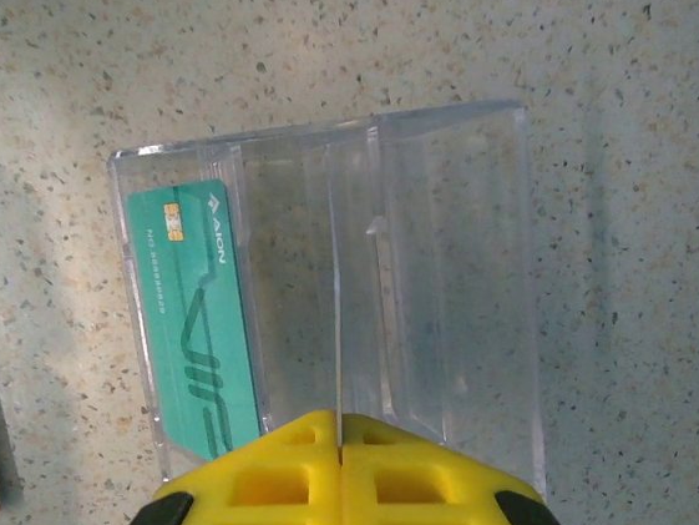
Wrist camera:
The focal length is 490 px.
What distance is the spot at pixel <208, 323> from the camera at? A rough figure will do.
It's 14 centimeters away.
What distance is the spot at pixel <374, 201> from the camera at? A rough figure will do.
It's 17 centimeters away.
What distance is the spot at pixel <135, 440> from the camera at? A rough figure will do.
It's 18 centimeters away.
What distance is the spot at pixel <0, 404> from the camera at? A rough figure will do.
It's 17 centimeters away.
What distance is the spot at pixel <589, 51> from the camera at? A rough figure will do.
It's 17 centimeters away.
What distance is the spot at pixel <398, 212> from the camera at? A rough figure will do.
It's 17 centimeters away.
